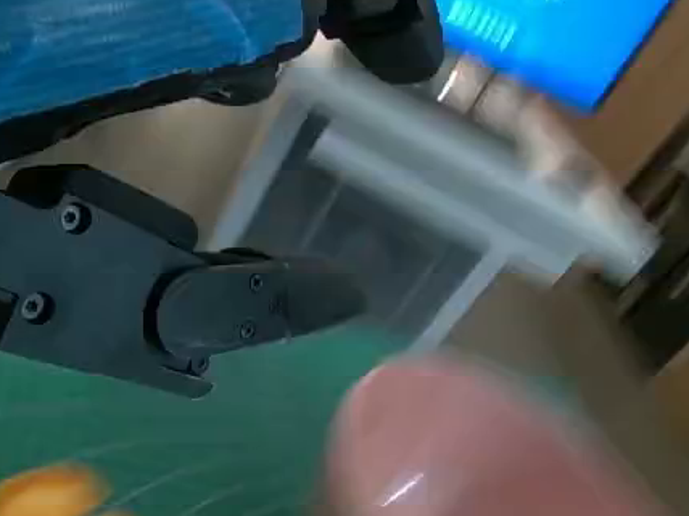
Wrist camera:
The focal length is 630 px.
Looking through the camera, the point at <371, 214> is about 43 inches away.
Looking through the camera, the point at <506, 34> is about 37 inches away.
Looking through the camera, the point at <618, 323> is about 111 inches away.
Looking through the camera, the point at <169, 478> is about 12 inches away.
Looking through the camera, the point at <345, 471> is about 10 inches away.
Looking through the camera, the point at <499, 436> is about 15 inches away.
